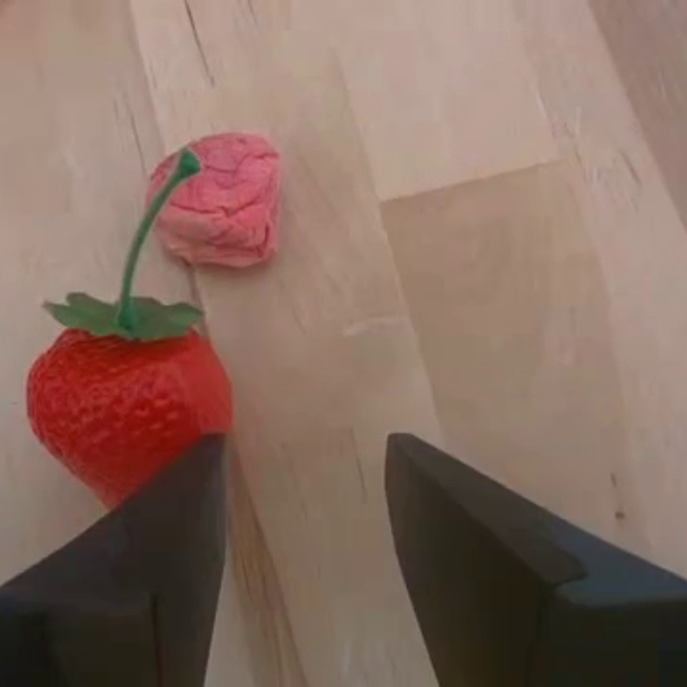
<question>If the photo is rotated 90 degrees clockwise, which ends up farther left: the strawberry @ (128, 380) or the green stem @ (187, 165)?
1. the strawberry
2. the green stem</question>
<answer>1.</answer>
<question>Suppose the lens faces south horizontally: is the green stem @ (187, 165) more to the west or east of the image centre?
1. west
2. east</question>
<answer>2.</answer>
